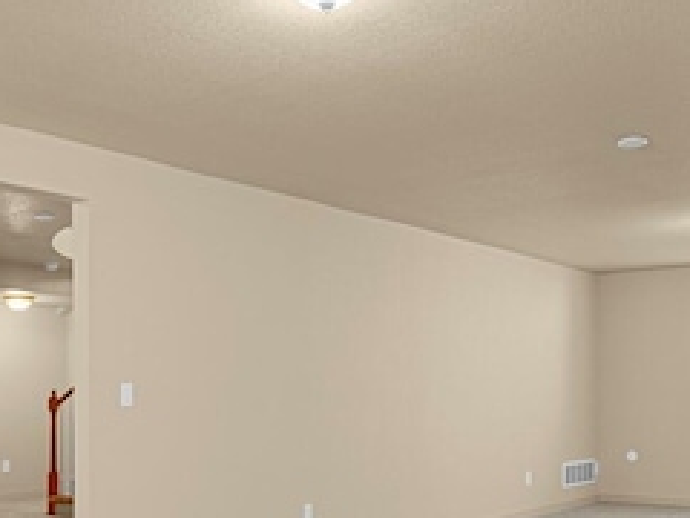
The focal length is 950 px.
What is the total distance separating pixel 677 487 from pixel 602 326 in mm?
1748

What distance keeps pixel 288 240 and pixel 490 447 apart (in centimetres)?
302

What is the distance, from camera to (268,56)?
143 inches

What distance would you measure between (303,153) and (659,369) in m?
5.91

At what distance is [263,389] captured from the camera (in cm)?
568

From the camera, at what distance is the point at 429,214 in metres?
6.81

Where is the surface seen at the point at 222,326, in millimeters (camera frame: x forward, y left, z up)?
(5450, 716, -396)

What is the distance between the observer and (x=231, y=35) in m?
3.42

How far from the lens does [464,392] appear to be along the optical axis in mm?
7743

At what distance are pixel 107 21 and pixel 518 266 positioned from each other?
6.05 m

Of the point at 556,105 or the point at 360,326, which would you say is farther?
the point at 360,326

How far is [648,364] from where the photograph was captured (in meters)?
9.78

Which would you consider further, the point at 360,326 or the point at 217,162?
the point at 360,326

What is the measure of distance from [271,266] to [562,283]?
14.5ft

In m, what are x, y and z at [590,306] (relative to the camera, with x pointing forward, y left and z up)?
(10.05, -2.44, -0.53)

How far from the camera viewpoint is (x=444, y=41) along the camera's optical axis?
11.7 feet

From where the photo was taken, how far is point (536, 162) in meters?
5.40

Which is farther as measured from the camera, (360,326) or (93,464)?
(360,326)

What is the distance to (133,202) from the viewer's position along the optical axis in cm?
501

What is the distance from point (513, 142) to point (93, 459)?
261cm

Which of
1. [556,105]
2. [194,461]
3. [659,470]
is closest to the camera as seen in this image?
[556,105]

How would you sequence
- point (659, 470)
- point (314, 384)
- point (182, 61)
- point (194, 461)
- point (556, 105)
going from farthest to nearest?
point (659, 470) → point (314, 384) → point (194, 461) → point (556, 105) → point (182, 61)

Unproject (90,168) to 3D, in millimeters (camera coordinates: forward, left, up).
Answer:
(4776, 1296, 454)
